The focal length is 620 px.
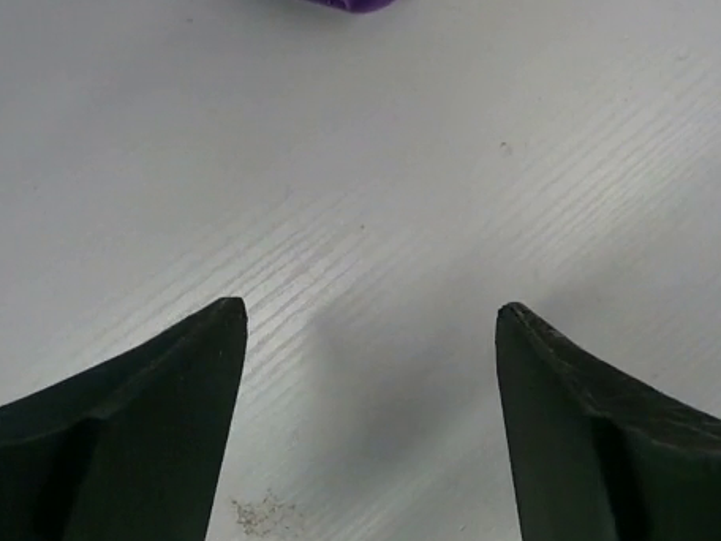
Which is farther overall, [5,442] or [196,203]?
[196,203]

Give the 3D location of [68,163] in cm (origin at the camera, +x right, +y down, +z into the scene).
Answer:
(-9.7, -3.6, 20.9)

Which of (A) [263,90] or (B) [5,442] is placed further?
(A) [263,90]

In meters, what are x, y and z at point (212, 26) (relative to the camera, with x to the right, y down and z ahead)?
(-0.050, -0.083, 0.207)

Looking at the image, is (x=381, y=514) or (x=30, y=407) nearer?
(x=30, y=407)

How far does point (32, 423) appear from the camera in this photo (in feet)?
0.257

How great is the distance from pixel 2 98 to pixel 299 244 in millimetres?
115

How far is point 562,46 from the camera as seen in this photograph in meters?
0.196

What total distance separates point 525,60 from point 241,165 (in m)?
0.099

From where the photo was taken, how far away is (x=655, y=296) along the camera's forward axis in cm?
18.9

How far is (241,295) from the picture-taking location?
20.1 cm

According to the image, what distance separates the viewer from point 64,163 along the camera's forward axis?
209 mm

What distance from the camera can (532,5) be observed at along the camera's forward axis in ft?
0.649

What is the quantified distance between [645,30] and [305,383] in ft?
0.521

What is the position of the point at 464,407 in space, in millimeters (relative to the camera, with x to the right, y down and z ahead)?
(32, 42, 193)

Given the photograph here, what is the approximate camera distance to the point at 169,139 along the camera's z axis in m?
0.206

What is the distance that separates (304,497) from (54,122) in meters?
0.149

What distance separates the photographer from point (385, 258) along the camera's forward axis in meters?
0.198

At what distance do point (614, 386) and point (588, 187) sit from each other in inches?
4.57

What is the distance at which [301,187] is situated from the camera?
0.661 feet

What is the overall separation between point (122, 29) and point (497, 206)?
0.460ft
